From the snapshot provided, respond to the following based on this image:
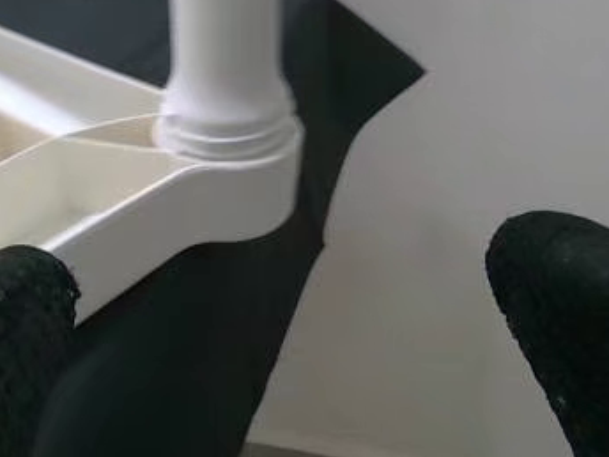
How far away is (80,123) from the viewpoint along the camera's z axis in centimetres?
31.2

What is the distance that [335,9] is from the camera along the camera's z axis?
0.515 m

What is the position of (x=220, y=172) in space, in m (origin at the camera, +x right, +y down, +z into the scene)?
(-0.033, -0.022, 0.279)

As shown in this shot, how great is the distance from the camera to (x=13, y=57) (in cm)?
34.6

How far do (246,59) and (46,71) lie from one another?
0.394 feet

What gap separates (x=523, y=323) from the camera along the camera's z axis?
0.322ft

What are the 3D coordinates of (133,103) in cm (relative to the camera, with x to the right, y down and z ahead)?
(-7.6, -5.5, 31.3)

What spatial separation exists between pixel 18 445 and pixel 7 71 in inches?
12.11

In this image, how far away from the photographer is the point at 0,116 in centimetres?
29.7

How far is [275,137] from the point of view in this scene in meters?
0.291

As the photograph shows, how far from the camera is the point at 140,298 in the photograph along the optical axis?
10.22 inches

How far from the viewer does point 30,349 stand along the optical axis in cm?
8.1

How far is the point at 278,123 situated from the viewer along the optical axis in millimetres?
292

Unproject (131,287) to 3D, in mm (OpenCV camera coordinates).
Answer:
(-64, 22, 265)

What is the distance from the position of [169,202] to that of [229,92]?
0.048 m
